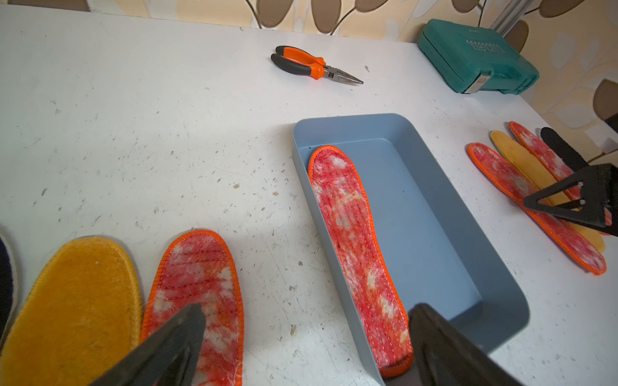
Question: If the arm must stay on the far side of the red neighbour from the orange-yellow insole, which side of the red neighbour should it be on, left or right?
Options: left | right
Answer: right

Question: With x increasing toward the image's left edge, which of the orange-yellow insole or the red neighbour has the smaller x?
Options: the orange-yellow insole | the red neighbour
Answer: the red neighbour

